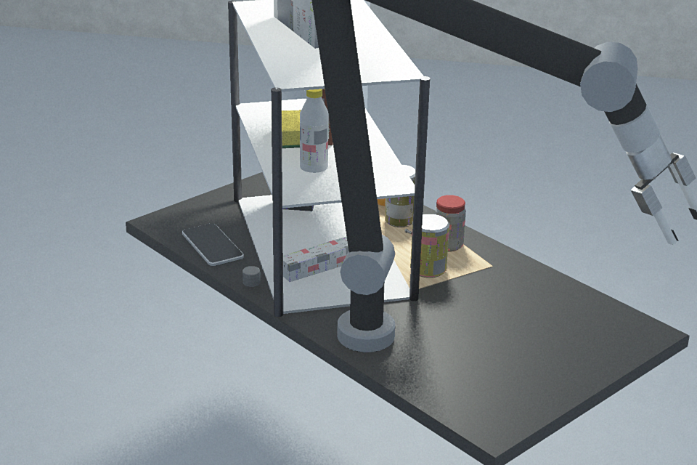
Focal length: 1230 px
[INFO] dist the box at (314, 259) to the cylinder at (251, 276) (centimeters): 13
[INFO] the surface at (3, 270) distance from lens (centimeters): 395
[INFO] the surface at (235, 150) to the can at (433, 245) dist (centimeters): 53
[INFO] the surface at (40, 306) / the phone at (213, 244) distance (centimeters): 138
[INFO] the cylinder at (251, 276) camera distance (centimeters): 243
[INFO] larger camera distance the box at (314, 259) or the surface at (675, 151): surface at (675, 151)
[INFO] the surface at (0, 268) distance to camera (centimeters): 396
